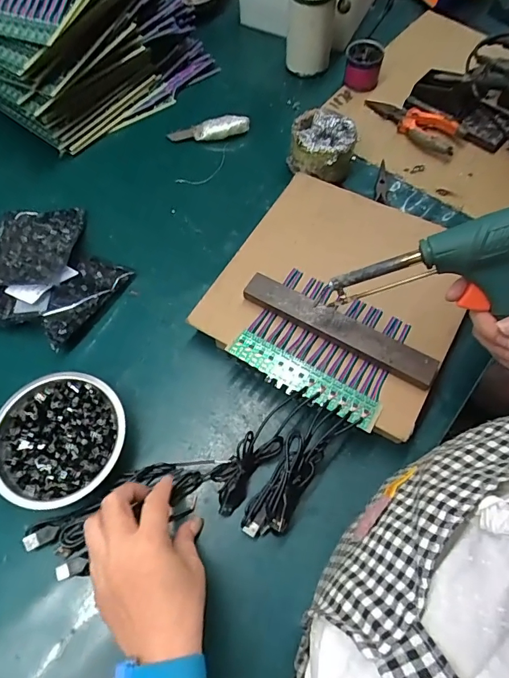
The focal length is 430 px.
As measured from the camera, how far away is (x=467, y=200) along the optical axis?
23.68 inches

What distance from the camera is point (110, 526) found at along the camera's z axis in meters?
0.352

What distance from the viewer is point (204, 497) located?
1.396ft

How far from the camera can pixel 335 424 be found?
41.9 centimetres

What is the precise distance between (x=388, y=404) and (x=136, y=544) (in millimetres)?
258

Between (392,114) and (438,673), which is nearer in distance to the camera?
(438,673)

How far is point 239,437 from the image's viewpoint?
1.478 ft

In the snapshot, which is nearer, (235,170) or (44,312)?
(44,312)

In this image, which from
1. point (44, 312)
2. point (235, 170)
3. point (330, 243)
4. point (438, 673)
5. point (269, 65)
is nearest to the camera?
point (438, 673)

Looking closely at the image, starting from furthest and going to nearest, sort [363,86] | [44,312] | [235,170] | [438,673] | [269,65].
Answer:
[269,65], [363,86], [235,170], [44,312], [438,673]

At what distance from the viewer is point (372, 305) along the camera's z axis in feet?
1.545

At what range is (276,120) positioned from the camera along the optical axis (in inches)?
27.93

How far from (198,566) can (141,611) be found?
56mm

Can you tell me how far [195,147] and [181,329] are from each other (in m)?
0.312

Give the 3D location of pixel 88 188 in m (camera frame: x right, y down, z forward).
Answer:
(-0.232, -0.210, 0.605)

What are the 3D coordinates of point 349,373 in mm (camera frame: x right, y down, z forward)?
(99, 36, 450)

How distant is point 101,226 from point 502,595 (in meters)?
0.564

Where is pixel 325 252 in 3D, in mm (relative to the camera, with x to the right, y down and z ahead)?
(89, -107, 540)

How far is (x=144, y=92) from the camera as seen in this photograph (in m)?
0.681

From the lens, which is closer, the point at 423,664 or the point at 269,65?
the point at 423,664

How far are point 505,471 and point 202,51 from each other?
2.561ft

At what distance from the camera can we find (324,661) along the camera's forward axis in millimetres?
256

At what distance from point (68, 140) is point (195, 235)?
249mm
